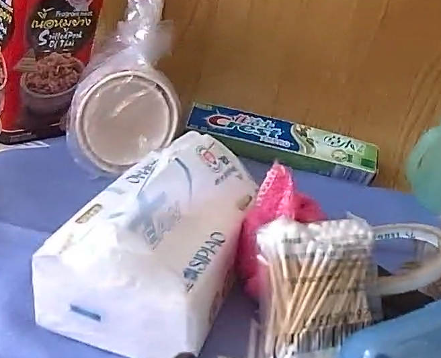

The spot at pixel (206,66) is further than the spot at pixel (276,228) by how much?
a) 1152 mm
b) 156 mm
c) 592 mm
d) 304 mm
d)
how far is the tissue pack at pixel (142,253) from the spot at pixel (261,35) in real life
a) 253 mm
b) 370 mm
b)
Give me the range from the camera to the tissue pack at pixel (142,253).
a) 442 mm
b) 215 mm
b)
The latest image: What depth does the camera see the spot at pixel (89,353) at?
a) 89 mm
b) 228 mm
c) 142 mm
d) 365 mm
b)
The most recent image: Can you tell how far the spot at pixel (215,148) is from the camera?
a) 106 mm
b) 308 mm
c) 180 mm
b)
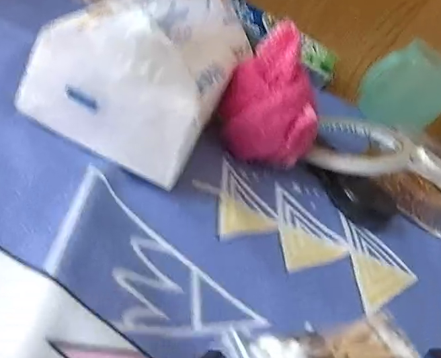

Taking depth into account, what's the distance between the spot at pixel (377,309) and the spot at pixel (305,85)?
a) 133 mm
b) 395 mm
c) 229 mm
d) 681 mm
a)
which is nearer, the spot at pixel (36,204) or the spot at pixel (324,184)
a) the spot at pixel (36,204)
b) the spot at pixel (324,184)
a)
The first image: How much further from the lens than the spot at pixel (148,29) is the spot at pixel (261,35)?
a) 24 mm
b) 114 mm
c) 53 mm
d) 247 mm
b)
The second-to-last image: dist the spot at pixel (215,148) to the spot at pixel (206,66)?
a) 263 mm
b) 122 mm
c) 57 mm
a)
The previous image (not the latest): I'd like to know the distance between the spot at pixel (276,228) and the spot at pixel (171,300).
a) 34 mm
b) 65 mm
b)
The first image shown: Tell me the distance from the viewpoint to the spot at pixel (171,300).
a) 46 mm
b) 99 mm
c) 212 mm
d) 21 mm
c)
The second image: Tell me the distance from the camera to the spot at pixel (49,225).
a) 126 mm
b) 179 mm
b)
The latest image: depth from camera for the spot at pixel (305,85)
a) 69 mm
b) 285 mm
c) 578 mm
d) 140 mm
b)
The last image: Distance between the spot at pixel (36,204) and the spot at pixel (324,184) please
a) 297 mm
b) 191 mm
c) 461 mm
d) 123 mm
b)
